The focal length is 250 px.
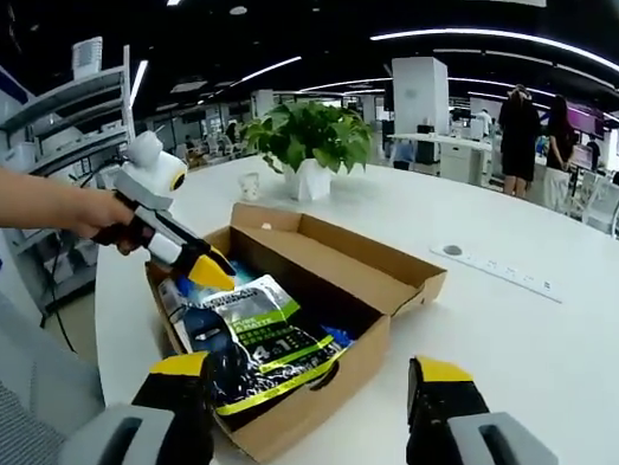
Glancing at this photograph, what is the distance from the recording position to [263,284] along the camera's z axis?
0.296 metres

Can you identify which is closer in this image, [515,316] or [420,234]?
[515,316]

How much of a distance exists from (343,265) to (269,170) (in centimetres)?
98.6

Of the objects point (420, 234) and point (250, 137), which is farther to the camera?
point (250, 137)

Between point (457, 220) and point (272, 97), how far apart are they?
634.9 centimetres

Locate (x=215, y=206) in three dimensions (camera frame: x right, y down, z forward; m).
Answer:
(-0.310, -0.088, 0.788)

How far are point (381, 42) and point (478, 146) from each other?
10.128ft

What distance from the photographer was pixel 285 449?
0.154 m

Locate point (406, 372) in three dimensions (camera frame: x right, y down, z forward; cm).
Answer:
(10.5, 15.0, 22.5)

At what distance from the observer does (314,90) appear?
5708mm

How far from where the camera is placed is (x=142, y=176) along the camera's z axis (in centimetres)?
21.8

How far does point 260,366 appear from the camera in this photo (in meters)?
0.179

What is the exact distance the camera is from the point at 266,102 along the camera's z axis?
5.733 m

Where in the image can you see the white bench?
[537, 338]

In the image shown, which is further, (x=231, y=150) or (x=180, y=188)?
(x=231, y=150)

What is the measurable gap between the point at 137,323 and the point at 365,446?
0.358 meters

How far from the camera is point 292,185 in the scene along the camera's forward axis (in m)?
0.750

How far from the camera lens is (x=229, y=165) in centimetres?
158.5
